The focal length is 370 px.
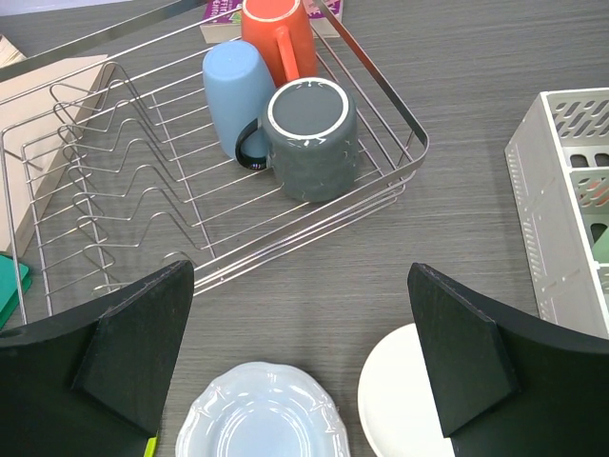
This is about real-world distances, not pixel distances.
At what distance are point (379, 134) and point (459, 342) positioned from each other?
368 mm

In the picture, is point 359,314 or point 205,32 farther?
point 205,32

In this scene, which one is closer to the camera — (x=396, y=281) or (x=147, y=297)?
(x=147, y=297)

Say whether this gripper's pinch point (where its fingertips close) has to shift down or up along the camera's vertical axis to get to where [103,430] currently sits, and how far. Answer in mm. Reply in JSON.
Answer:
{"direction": "down", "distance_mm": 29}

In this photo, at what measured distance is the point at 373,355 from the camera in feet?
0.950

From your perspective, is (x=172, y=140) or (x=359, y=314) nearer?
(x=359, y=314)

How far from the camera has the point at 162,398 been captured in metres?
0.119

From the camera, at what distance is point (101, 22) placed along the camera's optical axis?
59.9cm

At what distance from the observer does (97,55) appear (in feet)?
1.767

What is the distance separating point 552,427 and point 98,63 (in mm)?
545

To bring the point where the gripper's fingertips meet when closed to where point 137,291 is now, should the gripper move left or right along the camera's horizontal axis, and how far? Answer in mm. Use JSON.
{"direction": "left", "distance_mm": 46}

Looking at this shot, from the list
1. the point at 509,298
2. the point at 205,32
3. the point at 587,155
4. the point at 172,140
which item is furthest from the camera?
the point at 205,32

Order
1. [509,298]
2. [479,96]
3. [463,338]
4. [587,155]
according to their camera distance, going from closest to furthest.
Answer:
1. [463,338]
2. [509,298]
3. [587,155]
4. [479,96]

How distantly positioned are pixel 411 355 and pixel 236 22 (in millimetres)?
477

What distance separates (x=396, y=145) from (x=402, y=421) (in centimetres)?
28.7

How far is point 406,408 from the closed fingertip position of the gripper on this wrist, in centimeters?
19.1

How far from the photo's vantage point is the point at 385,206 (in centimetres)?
39.8

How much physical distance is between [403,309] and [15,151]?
1.744ft

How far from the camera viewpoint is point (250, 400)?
0.327 meters

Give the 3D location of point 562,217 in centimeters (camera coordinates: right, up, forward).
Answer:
(20.6, 0.9, 29.6)

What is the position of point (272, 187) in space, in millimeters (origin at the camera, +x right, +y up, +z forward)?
(-38, 47, 429)

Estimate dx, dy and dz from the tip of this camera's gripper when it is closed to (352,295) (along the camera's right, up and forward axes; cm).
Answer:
(4.8, -4.8, 21.7)

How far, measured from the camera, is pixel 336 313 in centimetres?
36.2

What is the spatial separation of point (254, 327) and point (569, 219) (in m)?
0.288

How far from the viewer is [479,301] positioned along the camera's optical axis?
100mm

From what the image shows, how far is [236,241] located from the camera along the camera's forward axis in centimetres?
40.8

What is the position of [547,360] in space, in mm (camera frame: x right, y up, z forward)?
(42, -23, 64)
